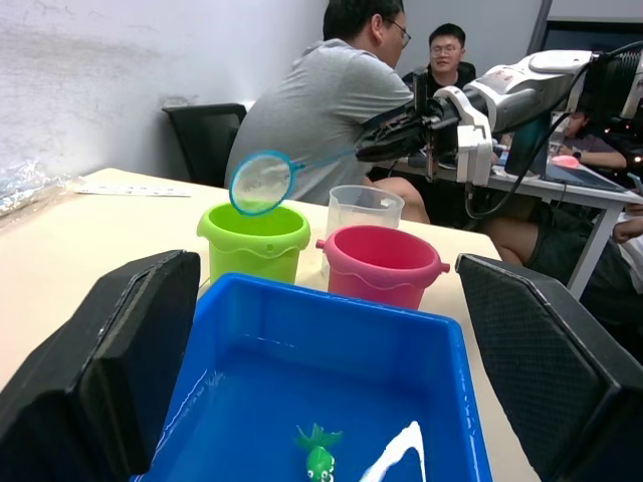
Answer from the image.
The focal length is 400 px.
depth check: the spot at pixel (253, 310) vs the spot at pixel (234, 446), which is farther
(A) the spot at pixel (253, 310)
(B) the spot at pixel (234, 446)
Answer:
A
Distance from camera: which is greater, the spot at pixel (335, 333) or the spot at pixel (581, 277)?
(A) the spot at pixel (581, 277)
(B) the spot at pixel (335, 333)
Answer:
A
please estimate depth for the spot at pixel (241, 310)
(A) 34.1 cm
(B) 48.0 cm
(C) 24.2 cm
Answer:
A
